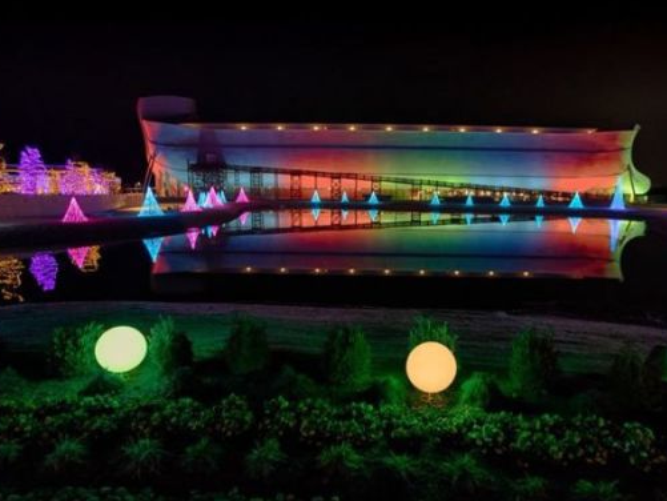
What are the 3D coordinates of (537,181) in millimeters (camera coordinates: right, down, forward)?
(19494, -6576, 52947)

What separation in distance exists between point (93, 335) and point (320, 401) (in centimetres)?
224

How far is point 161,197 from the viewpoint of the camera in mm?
48267

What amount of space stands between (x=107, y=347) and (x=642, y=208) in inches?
1586

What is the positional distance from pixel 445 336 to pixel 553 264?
9765mm

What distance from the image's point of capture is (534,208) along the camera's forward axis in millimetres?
36986

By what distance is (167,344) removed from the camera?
200 inches

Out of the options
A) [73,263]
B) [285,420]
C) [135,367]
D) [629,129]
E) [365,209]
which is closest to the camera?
[285,420]

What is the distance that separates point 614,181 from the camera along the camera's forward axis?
52970 millimetres

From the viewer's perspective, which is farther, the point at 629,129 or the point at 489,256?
the point at 629,129

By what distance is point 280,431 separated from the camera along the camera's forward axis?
13.3 ft

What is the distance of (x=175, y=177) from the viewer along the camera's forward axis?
55753 mm

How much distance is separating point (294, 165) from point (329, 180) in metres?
3.59

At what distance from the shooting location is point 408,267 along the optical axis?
41.9 ft

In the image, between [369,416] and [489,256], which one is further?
[489,256]

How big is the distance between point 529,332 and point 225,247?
13.1 meters

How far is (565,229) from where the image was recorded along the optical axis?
22.2m

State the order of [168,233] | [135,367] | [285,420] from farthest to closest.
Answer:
1. [168,233]
2. [135,367]
3. [285,420]

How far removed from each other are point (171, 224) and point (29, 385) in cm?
1764

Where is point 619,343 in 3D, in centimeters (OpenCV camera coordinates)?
(308, 99, 586)

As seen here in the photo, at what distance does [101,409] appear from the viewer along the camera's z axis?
4465 mm

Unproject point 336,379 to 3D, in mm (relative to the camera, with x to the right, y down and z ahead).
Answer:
(26, 1068, 4721)

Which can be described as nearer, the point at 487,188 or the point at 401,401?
the point at 401,401
